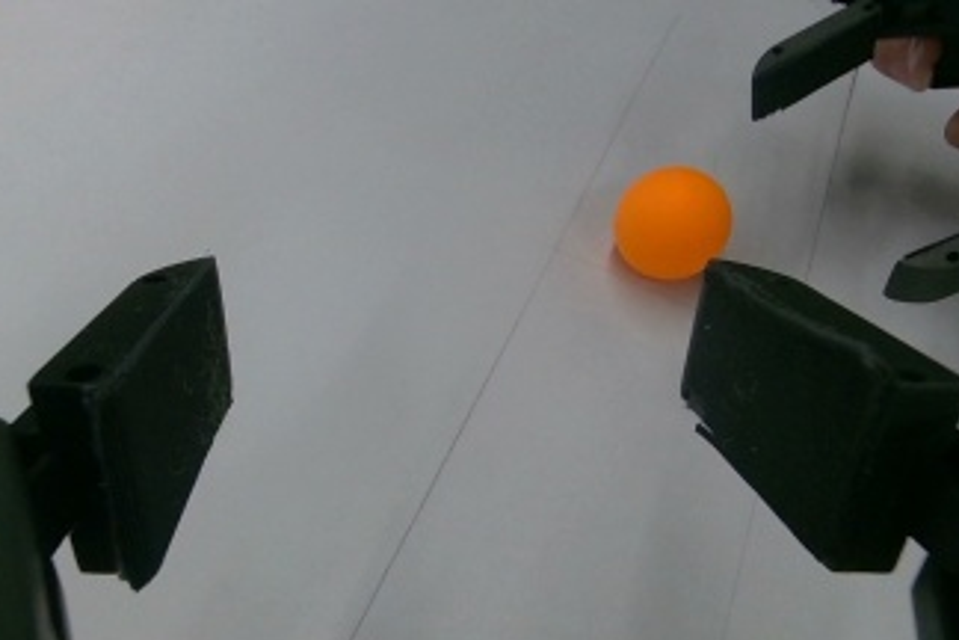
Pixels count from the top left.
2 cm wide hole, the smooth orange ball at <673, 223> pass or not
no

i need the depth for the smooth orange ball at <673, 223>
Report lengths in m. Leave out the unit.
0.218

